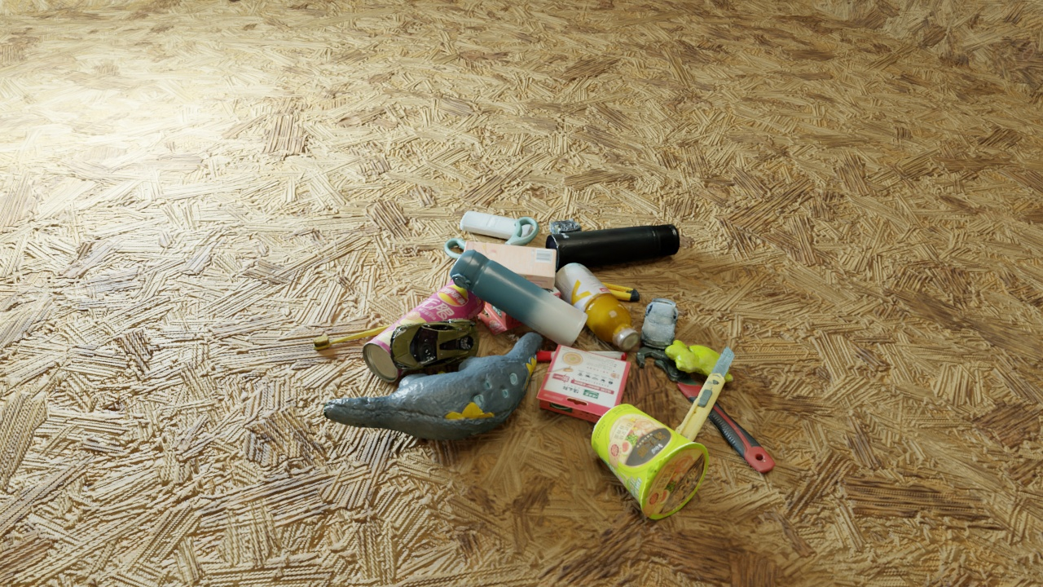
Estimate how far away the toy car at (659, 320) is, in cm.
121.5
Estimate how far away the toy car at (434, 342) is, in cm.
108.8
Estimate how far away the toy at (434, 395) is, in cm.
102.0
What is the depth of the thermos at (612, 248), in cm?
137.7
